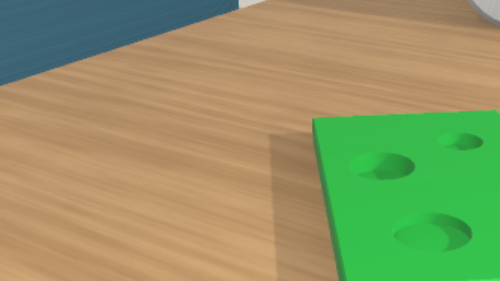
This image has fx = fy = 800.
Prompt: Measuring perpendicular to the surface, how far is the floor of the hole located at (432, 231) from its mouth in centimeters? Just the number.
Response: 0.3

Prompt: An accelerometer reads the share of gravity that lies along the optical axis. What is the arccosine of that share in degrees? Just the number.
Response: 67

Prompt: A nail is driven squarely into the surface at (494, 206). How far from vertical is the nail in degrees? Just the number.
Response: 0

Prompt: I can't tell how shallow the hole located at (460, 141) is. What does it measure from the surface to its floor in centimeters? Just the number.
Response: 0.5

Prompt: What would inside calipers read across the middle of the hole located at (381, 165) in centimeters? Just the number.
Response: 2.2

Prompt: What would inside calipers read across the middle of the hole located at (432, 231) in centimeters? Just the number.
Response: 2.2

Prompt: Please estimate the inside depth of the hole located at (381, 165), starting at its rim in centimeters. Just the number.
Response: 0.7

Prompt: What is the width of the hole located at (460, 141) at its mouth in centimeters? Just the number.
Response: 1.6

